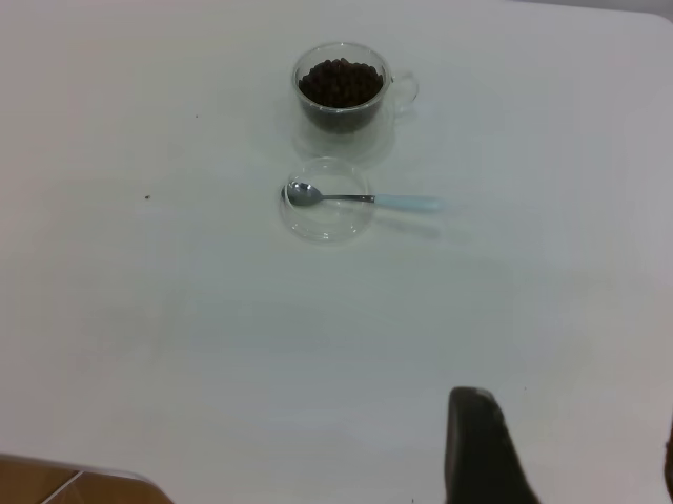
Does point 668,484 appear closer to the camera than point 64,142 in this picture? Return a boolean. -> True
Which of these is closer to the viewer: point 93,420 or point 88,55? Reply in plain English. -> Measured from the camera, the closer of point 93,420 and point 88,55 is point 93,420.
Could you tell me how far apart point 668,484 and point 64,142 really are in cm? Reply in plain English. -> distance from point 668,484 to point 64,142 is roughly 56.9 cm
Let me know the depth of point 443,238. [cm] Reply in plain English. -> From the lens, point 443,238 is about 54.3 cm away.
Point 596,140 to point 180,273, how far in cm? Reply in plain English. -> Point 180,273 lies at a distance from point 596,140 of about 39.5 cm.
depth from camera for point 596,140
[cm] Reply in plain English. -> By my estimate, point 596,140 is 59.7 cm from the camera.
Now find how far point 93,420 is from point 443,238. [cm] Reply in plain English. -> The distance separating point 443,238 and point 93,420 is roughly 30.9 cm.
